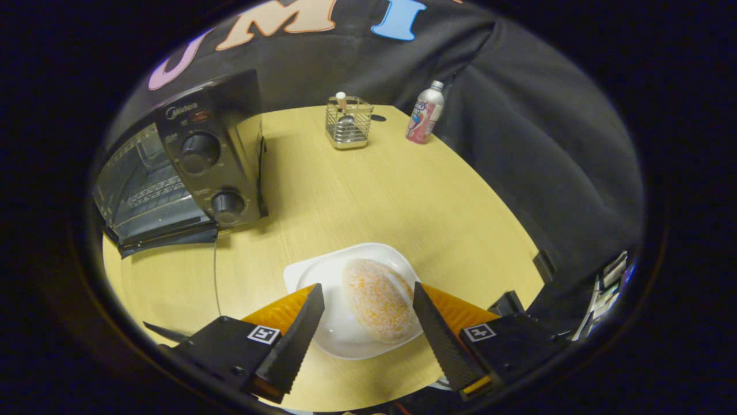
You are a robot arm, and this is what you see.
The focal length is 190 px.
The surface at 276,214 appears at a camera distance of 24cm.
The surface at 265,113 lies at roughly 44cm from the camera.
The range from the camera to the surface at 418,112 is 37cm.
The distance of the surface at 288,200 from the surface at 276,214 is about 3cm.
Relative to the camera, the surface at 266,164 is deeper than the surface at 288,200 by 4cm.
